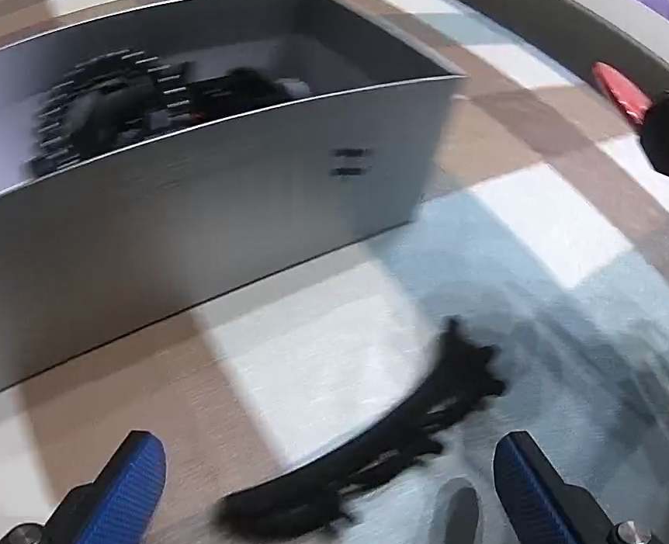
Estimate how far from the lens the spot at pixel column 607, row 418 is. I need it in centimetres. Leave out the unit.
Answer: 13.9
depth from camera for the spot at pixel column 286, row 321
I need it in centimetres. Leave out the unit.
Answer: 14.7
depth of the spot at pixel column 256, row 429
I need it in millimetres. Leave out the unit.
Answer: 123
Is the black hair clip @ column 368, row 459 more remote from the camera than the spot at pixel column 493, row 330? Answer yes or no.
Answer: no
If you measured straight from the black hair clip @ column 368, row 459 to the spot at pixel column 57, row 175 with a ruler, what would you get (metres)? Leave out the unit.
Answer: 0.103
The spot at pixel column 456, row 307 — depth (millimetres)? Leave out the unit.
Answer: 160
